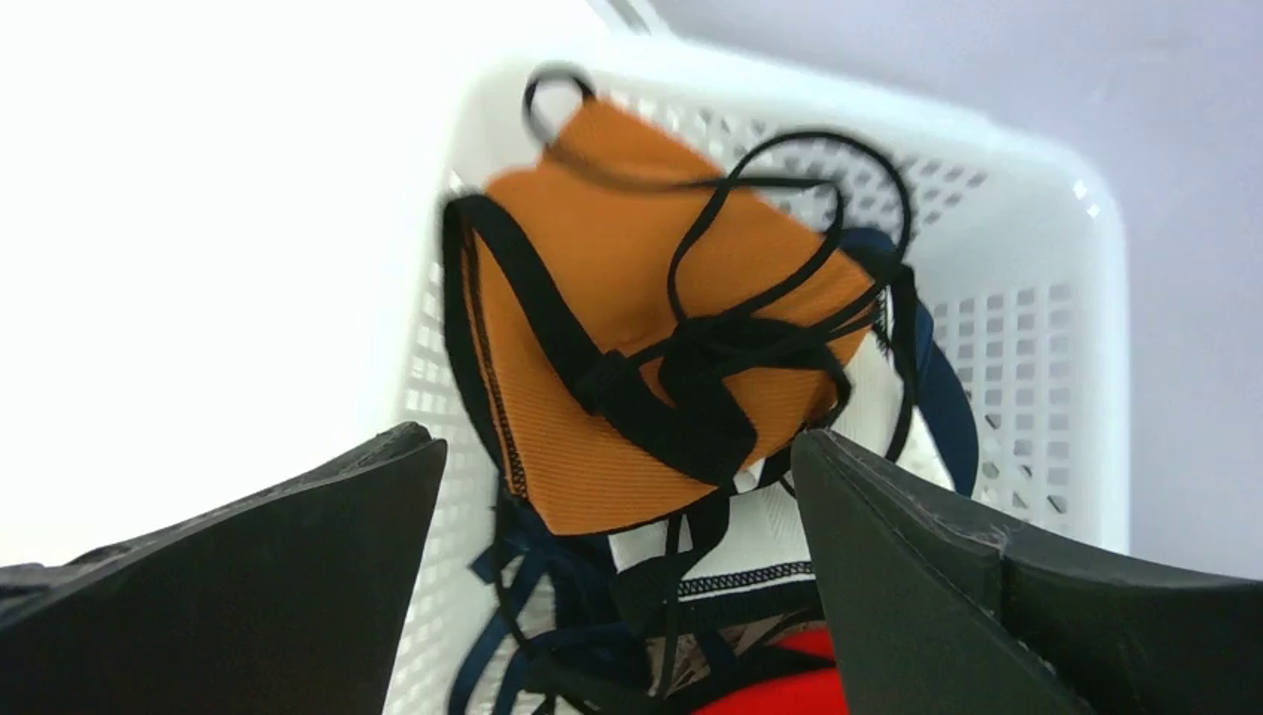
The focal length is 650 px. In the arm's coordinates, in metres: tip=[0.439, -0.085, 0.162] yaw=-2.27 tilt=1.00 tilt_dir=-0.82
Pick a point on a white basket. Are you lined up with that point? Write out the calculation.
White basket: pixel (1015, 253)
Spot straight below the gripper: (581, 434)
Error right in the image ~ 0.181 m
Error up in the image ~ 0.074 m
Image right, in the arm's axes = (cos(yaw), sin(yaw)) = (cos(-2.27), sin(-2.27)) = (-0.644, -0.765)
Image up, in the arm's axes = (-sin(yaw), cos(yaw)) = (0.765, -0.644)
Move = error right * image right + error up * image up = 0.181 * (-0.644, -0.765) + 0.074 * (0.765, -0.644) = (-0.060, -0.186) m
Goal = tip + move = (0.439, -0.085) + (-0.060, -0.186) = (0.379, -0.271) m
Length of the move = sqrt((-0.060)**2 + (-0.186)**2) = 0.195 m
Lined up (within 0.02 m)? 0.195 >= 0.02, so no
